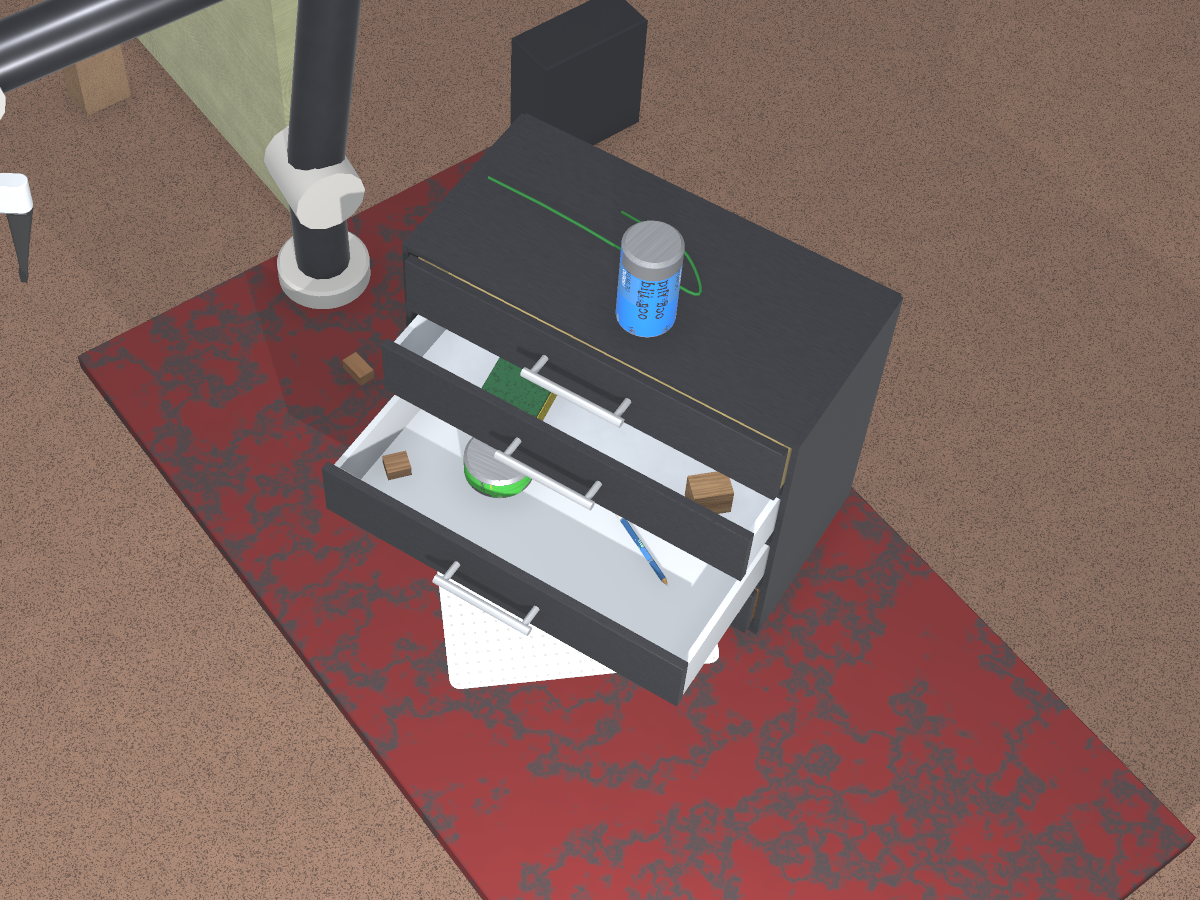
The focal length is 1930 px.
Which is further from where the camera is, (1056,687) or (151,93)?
(151,93)

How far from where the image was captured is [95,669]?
331.0 centimetres

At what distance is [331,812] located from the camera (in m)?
3.179

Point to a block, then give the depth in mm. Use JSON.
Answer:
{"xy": [711, 491], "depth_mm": 2155}

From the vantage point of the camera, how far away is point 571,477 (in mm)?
2174

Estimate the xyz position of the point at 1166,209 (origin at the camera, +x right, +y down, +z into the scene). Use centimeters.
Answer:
(119.2, -50.6, 405.2)

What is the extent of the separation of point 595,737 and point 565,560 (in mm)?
208

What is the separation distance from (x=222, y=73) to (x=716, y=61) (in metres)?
1.091

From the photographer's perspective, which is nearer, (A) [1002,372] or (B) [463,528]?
(B) [463,528]

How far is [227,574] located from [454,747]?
1.310 meters

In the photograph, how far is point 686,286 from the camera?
6.985 feet

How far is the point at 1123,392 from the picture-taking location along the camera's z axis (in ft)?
12.353

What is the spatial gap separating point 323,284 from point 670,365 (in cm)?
68.4

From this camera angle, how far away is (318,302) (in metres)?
2.572

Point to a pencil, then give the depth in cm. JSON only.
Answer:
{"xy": [643, 549], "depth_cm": 225.7}

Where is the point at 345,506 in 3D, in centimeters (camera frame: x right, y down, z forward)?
(-29.7, 6.6, 224.7)

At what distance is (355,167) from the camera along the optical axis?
401.1cm

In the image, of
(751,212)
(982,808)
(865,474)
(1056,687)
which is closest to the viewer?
(982,808)

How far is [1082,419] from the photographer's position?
3722 mm
